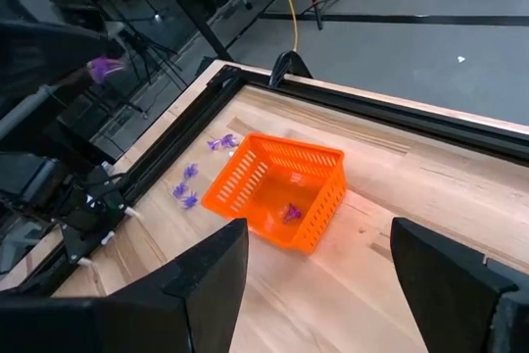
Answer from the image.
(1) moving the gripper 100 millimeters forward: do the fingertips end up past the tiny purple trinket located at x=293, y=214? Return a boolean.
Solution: false
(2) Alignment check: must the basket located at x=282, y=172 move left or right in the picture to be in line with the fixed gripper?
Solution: right
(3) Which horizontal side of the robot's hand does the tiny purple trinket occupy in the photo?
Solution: left
